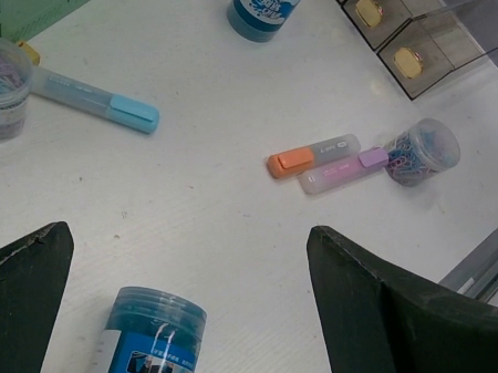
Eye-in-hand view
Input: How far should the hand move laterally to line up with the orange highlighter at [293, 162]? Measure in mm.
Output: Right by 91 mm.
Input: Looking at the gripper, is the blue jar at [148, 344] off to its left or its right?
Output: Left.
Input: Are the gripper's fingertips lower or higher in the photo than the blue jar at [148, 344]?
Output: Higher.
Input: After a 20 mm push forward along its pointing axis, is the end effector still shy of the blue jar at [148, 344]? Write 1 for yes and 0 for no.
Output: 0
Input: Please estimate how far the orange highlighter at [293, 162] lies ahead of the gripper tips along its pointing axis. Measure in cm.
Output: 20.2 cm.
